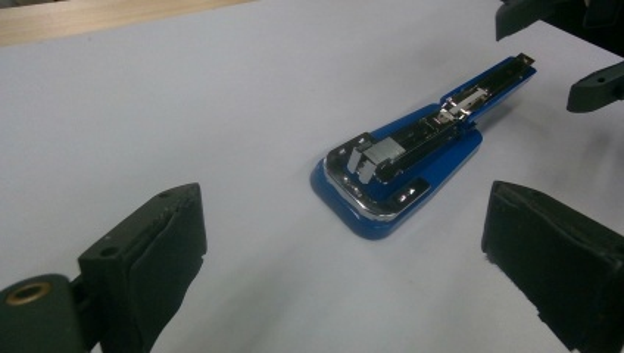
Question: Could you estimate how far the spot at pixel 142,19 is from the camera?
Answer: 30.9 cm

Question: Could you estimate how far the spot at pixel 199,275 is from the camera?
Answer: 14.6 cm

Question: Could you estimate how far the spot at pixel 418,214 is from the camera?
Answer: 19.1 cm

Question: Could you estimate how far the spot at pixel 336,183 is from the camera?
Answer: 17.4 cm

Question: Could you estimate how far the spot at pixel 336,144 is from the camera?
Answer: 21.6 cm

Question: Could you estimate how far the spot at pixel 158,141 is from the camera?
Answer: 19.1 cm

